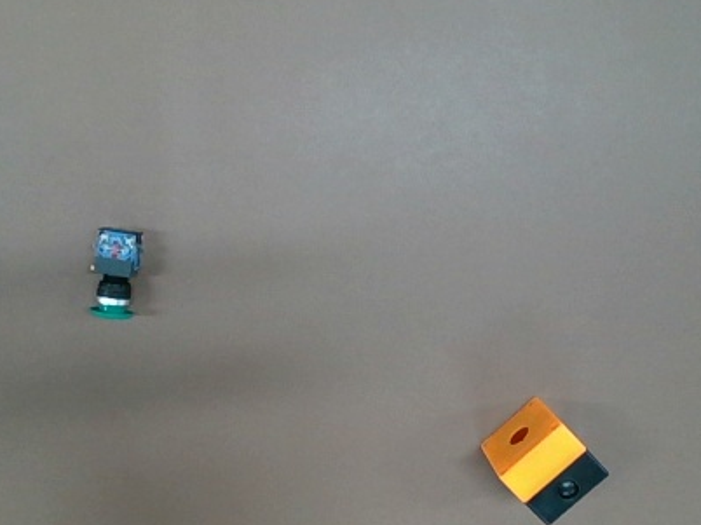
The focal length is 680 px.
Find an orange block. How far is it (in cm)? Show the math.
Position in the image: (534, 447)
Opposite edges: (501, 477), (561, 422)
Size in the image = √((561 - 501)² + (477 - 422)²) = 81 px
True size ≈ 7.0 cm
Distance = focal length · true size / size in the image = 680 · 7.0 / 81 = 58.8 cm
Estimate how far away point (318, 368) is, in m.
0.633
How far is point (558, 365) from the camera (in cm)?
63.3
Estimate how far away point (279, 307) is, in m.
0.620
